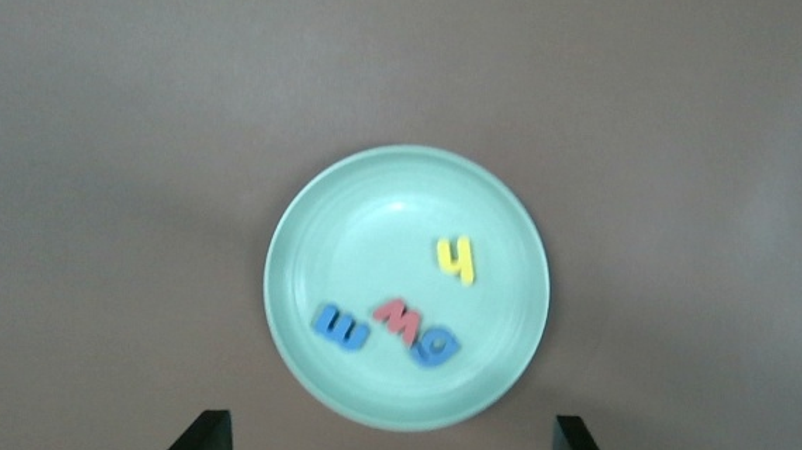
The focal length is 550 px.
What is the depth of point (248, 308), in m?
0.414
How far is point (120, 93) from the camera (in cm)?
40.4
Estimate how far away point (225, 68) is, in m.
0.397
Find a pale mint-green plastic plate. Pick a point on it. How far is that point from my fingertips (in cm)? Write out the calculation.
Where the fingertips would meet: at (393, 442), depth ≈ 16.4 cm
Pale mint-green plastic plate: at (353, 245), depth ≈ 40.1 cm
Forward = object depth − fingertip depth = 40.1 − 16.4 = 23.7 cm
Right of the fingertips ≈ -4.4 cm
Down from the fingertips ≈ -5.6 cm
Straight-line distance = √(forward² + right² + down²) = √(23.7² + (-4.4)² + (-5.6)²) = 24.7 cm
